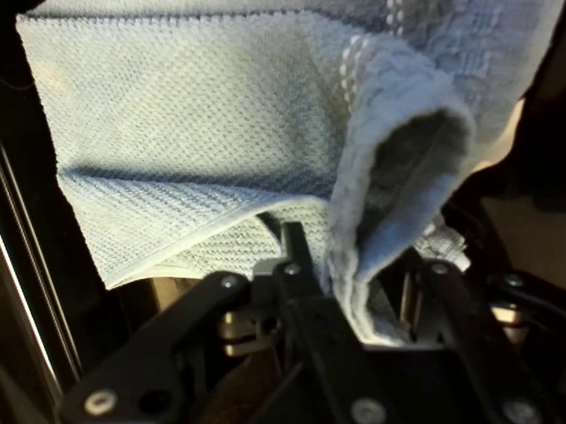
the spot at pixel <336, 49> observed depth:
174 mm
the spot at pixel <240, 313> distance from lens:
119 mm
closest between the spot at pixel <183, 318> and the spot at pixel <12, 172>:
the spot at pixel <183, 318>
the spot at pixel <91, 304> vs the spot at pixel <222, 279> nearer camera:
the spot at pixel <222, 279>
the spot at pixel <230, 151> depth:
231 mm
line length the spot at pixel <230, 151> to the spot at pixel <336, 49>:
83 mm
